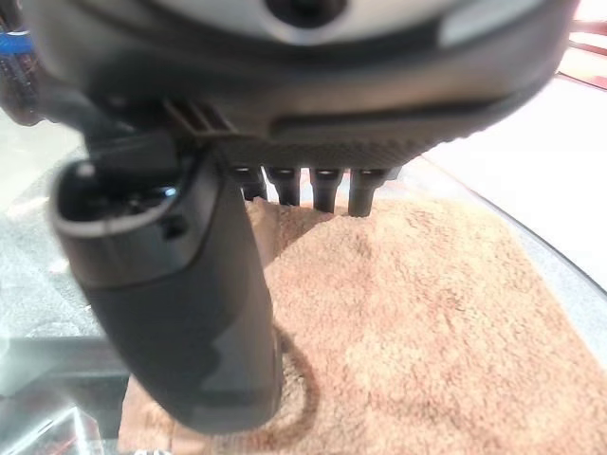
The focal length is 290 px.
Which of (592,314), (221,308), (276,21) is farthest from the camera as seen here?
(592,314)

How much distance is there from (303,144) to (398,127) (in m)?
0.02

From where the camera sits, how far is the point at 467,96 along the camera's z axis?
0.173 ft

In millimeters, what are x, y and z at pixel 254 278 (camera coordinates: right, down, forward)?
(-13, 11, 76)

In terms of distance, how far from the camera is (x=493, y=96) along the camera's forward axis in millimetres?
53

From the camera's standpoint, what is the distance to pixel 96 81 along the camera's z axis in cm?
4.9

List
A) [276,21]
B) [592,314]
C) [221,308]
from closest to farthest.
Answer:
[276,21] → [221,308] → [592,314]

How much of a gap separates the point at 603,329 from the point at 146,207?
0.981 ft

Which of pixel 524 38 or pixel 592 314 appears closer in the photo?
pixel 524 38

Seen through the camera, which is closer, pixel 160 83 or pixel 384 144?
pixel 160 83

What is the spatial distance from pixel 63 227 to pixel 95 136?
0.059 ft

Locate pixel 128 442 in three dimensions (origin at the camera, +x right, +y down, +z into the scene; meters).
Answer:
(-0.074, 0.087, 0.122)

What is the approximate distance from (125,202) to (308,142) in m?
0.04

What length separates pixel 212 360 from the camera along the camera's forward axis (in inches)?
2.72

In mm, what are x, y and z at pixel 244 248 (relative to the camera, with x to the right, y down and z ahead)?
(-14, 3, 69)

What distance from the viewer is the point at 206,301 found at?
6.0 cm

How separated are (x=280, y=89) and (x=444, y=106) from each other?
31 mm

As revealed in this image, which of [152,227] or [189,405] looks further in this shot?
[189,405]

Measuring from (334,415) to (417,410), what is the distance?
0.127 ft

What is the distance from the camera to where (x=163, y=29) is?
42 mm

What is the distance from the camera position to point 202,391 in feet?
0.24

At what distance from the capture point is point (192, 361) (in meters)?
0.07

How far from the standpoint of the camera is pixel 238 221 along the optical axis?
6.7cm
